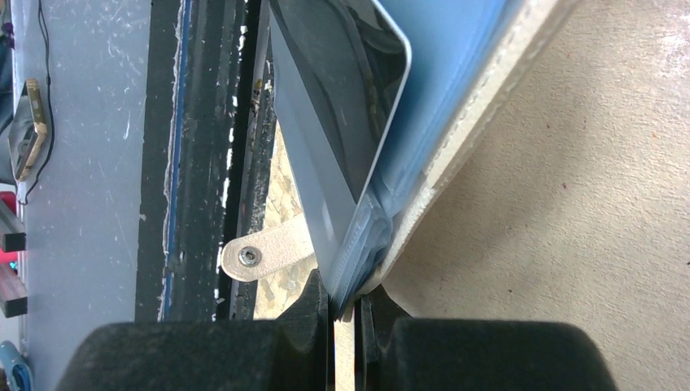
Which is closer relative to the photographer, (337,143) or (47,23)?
(337,143)

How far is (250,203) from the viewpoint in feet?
0.717

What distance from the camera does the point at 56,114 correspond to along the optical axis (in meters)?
0.412

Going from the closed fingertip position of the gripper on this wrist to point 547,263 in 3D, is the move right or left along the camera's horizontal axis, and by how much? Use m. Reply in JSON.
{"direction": "right", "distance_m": 0.067}

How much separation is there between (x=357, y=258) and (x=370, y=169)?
0.025 m

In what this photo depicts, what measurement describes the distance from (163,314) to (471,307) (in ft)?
0.805

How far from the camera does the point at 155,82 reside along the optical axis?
0.853ft

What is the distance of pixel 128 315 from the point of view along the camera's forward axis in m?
0.319

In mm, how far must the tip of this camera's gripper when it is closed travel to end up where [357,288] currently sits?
47

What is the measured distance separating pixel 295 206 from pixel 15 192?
2.089 feet

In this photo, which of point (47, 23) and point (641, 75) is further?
point (47, 23)

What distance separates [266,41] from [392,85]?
0.533 feet

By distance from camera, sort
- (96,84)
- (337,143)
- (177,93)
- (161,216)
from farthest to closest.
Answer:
(96,84) > (161,216) > (177,93) > (337,143)

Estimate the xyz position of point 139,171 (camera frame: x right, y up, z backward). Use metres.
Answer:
(-0.174, 0.024, -0.287)

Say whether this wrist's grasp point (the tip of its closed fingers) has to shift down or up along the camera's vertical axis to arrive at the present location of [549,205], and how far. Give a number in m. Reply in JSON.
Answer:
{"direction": "up", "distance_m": 0.025}

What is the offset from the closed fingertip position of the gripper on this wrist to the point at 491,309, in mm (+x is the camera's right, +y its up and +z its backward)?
(53, -14, 20)

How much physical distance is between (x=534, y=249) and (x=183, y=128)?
22.7cm

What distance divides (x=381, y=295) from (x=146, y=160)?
24.9 cm

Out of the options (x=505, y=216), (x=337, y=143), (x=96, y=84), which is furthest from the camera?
(x=96, y=84)

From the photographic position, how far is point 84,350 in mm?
33

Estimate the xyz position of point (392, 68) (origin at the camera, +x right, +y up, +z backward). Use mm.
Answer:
(8, 27, -71)

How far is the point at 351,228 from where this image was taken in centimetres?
9.0

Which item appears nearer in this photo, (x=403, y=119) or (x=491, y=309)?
(x=403, y=119)

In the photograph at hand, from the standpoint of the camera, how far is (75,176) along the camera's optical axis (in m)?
0.385

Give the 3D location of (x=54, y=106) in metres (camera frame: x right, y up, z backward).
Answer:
(-0.354, 0.112, -0.416)

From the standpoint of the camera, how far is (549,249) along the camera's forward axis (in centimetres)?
11.5

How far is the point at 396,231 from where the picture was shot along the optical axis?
0.083m
